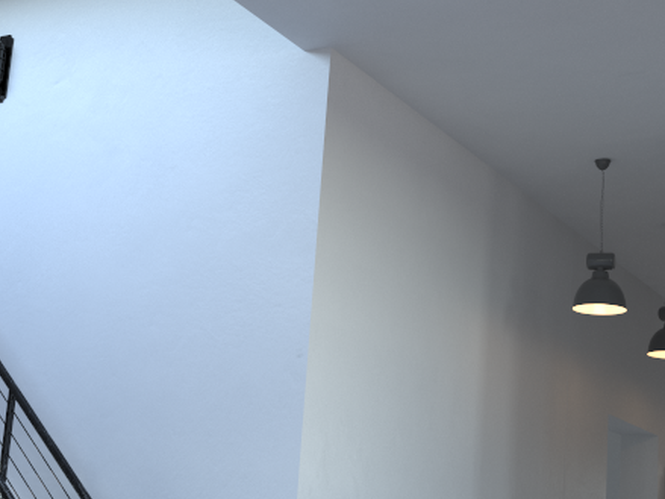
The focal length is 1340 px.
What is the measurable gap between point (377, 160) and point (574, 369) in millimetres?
3035

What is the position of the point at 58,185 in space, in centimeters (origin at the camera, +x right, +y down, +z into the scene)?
(-144, -33, 699)

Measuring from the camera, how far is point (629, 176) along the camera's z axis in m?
7.98

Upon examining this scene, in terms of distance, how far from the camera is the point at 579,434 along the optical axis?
9.10 metres

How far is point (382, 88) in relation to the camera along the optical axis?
680 cm

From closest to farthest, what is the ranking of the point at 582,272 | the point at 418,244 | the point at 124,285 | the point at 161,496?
the point at 161,496 < the point at 124,285 < the point at 418,244 < the point at 582,272

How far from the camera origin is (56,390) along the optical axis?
6657 millimetres

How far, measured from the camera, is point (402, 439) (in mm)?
6776

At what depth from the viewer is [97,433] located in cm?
647

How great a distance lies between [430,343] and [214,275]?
4.54 ft

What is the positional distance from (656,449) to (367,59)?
5.47 metres

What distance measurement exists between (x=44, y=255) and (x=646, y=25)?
3.19 m

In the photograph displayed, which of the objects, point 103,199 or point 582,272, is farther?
point 582,272

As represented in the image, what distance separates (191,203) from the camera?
6.53m

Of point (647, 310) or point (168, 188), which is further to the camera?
point (647, 310)

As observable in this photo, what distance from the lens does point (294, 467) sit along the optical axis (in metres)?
5.89

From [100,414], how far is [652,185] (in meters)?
3.65

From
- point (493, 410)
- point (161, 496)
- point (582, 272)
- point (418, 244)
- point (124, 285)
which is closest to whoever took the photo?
point (161, 496)

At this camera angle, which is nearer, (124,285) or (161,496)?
(161,496)

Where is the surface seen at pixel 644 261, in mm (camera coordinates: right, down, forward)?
(2276, 91, 9946)

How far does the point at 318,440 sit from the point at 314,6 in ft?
6.32

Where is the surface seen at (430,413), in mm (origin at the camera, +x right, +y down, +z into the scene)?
(516, 862, 7089)

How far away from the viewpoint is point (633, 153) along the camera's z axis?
7.57m
